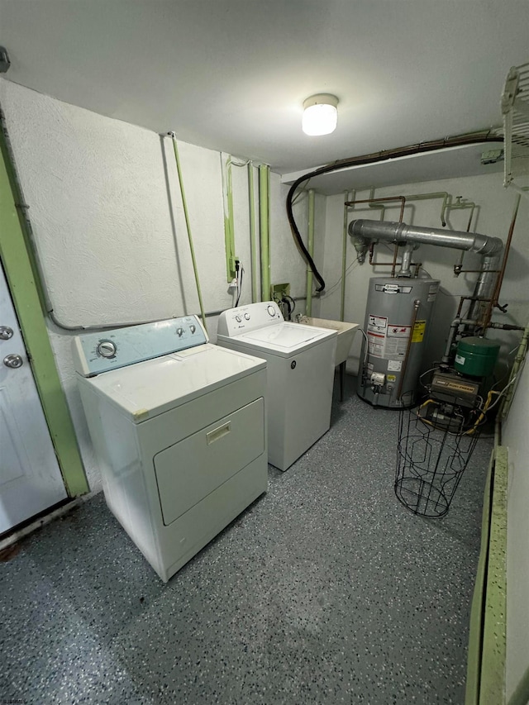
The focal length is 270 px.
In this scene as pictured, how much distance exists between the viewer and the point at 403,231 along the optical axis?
2475 mm

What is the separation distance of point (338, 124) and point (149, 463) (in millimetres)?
2049

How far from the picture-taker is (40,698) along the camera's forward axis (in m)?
0.92

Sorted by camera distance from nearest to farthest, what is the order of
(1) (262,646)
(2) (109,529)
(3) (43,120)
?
1. (1) (262,646)
2. (3) (43,120)
3. (2) (109,529)

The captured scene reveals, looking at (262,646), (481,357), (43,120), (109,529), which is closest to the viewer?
(262,646)

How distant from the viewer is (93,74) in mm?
1127

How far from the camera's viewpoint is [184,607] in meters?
1.18

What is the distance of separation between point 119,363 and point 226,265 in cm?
117

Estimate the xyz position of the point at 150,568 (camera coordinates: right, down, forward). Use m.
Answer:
(-0.57, 1.07, 1.33)

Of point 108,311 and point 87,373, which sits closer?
point 87,373

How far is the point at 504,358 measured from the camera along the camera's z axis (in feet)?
8.29

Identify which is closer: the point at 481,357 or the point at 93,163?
the point at 93,163

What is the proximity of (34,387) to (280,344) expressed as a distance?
1.41m

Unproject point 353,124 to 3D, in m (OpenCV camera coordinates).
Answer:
(0.52, -1.34, 1.58)

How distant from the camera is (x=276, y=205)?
2570 mm

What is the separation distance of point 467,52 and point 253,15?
819mm

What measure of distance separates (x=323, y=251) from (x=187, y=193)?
1.93 m

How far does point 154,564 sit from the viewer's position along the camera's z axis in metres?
1.29

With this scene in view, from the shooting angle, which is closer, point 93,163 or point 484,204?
point 93,163

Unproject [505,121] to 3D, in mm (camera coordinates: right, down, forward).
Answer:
(738, -707, 826)

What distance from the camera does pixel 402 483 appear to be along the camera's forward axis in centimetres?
182

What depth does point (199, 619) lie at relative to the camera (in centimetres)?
113

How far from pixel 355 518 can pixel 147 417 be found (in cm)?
133
